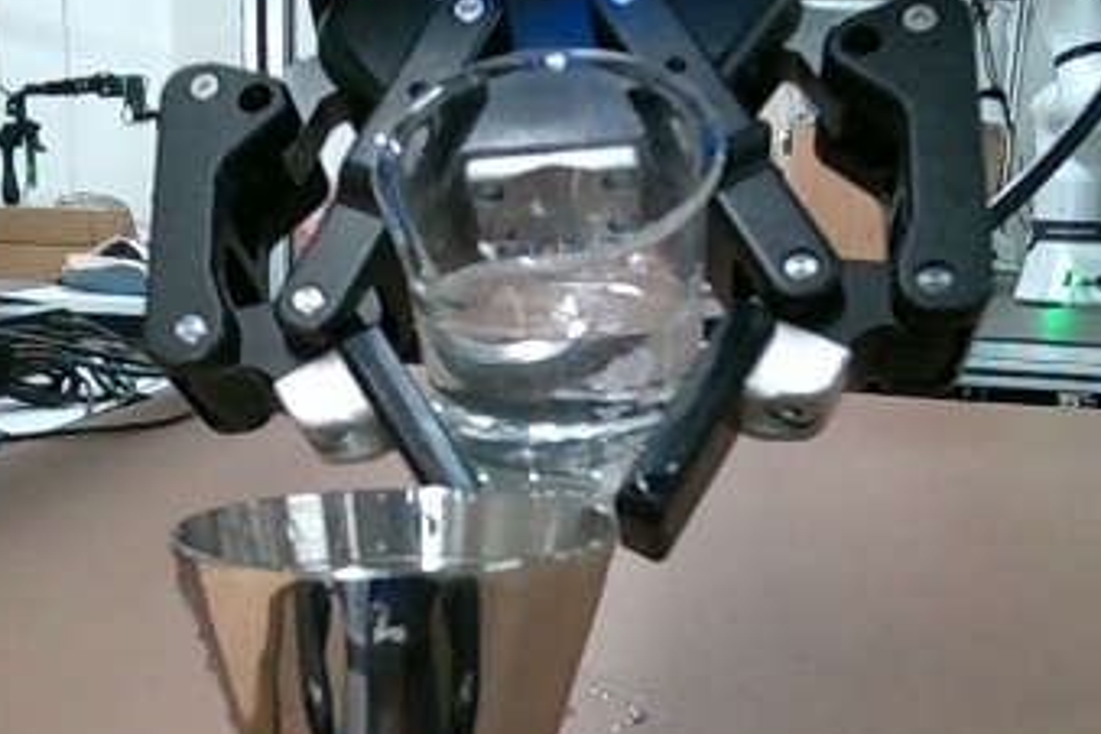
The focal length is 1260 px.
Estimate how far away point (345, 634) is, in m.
0.11
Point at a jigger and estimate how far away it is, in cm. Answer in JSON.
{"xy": [394, 634], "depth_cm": 11.1}
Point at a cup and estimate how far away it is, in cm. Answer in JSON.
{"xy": [547, 180], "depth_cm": 20.5}
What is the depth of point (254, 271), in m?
0.24
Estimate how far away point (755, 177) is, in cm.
21.7
